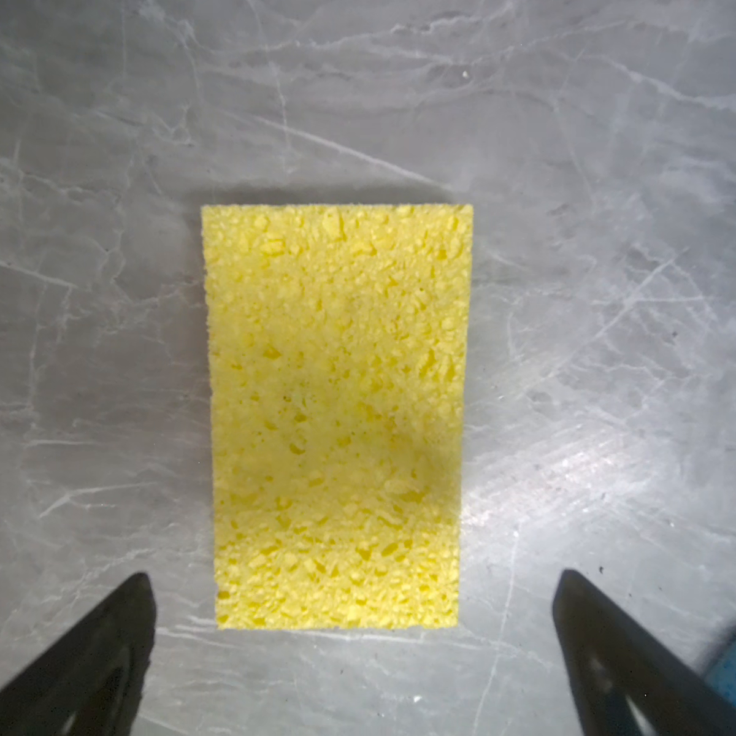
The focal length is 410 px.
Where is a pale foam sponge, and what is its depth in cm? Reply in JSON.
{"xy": [335, 287], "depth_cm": 11.6}
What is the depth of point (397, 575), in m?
0.125
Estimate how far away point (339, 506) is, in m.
0.124
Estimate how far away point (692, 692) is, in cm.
6.3
